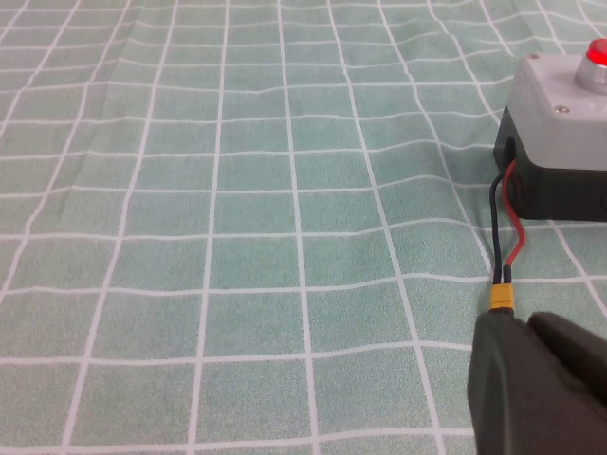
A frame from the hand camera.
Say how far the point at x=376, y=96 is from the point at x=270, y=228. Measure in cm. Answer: Roughly 16.6 cm.
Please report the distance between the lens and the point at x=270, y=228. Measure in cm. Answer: The camera is 34.1 cm from the point at x=270, y=228.
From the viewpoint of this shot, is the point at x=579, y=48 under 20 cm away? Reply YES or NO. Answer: NO
